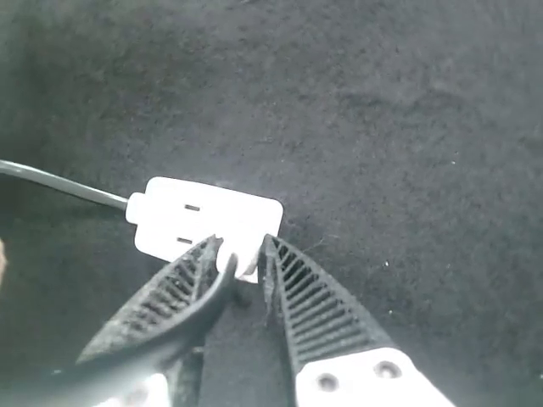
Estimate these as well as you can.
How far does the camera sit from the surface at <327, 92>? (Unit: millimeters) 152 millimeters
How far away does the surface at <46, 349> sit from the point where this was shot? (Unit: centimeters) 14.8 centimeters
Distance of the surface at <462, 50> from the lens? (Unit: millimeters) 151 millimeters
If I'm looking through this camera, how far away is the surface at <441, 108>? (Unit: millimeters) 150 millimeters
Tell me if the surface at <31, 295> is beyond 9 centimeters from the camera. Yes
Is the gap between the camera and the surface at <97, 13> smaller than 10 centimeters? No
